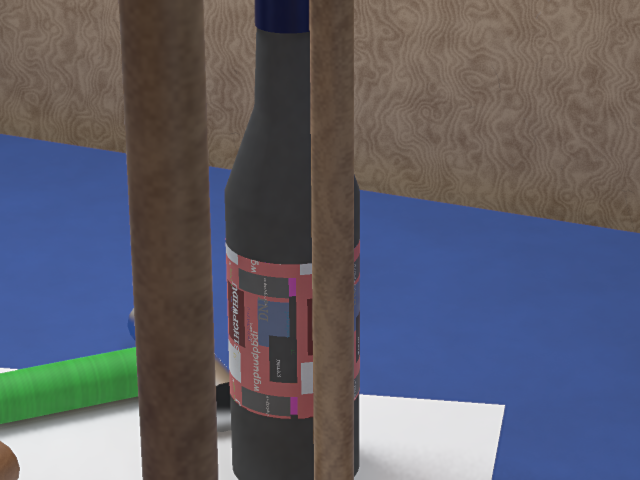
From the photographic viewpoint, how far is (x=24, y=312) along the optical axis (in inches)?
40.90

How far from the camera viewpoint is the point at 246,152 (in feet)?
2.638

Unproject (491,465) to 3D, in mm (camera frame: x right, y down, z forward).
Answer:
(81, 106, 872)

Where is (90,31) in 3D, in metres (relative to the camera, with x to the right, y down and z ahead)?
(-0.160, -0.145, 1.295)

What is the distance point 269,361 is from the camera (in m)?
0.823

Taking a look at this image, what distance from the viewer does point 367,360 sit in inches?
38.55

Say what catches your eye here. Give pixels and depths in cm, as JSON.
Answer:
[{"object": "bottle", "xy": [277, 261], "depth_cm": 80.3}]

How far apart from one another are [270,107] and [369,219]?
0.378 metres

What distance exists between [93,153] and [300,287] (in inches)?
19.90

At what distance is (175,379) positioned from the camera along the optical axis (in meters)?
0.402

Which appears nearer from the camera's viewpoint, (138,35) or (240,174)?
(138,35)

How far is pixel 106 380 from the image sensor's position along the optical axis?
919 mm

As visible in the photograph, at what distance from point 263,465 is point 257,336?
0.065 m

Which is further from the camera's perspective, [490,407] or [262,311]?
[490,407]

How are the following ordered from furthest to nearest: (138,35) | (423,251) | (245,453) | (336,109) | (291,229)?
(423,251) → (245,453) → (291,229) → (336,109) → (138,35)

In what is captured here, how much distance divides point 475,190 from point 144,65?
845mm

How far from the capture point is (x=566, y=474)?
2.840 ft

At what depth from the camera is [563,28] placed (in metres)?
1.146
